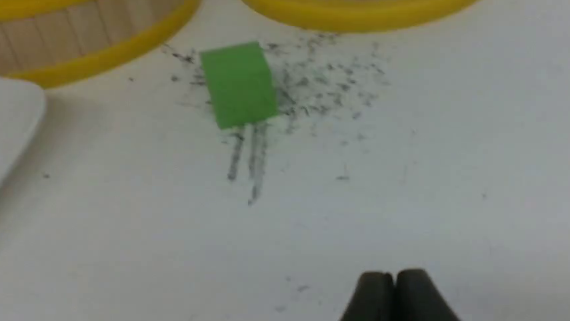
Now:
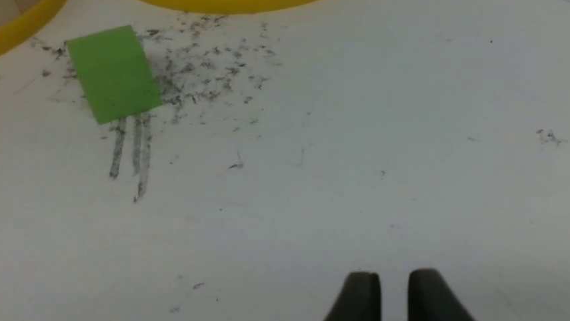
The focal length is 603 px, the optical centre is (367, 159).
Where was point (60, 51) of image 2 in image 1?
[189, 59]
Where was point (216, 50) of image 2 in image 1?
[329, 66]
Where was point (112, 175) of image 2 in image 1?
[230, 178]
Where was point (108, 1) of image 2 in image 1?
[233, 15]
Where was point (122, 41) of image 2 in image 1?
[250, 55]
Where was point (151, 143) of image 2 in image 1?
[265, 151]
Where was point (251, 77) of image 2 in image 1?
[360, 94]
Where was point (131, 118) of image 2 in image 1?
[249, 126]
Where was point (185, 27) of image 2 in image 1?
[302, 43]
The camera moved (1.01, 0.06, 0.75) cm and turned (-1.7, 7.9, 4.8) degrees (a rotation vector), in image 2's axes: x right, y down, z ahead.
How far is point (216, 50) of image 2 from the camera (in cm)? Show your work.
Same point in image 1: (329, 66)
Lens distortion: small
With the camera's turn undone = (329, 66) rotated by (1.7, -7.9, -4.8) degrees = (235, 53)
Disparity in x = 235 - 216 = 19 px
Pixels from centre = 235 - 367 = -132 px
Depth = (focal length * move right - pixels from centre * move ahead) / disparity = (603 * 1.01 - (-132) * 0.75) / 19 = (609.03 - (-99)) / 19 = 708.03 / 19 = 37.3 cm
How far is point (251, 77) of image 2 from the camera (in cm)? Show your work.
Same point in image 1: (360, 94)
Lens distortion: small
With the camera's turn undone = (360, 94) rotated by (1.7, -7.9, -4.8) degrees = (270, 79)
Disparity in x = 270 - 251 = 19 px
Pixels from centre = 270 - 367 = -97 px
Depth = (focal length * move right - pixels from centre * move ahead) / disparity = (603 * 1.01 - (-97) * 0.75) / 19 = (609.03 - (-72.75)) / 19 = 681.78 / 19 = 35.9 cm
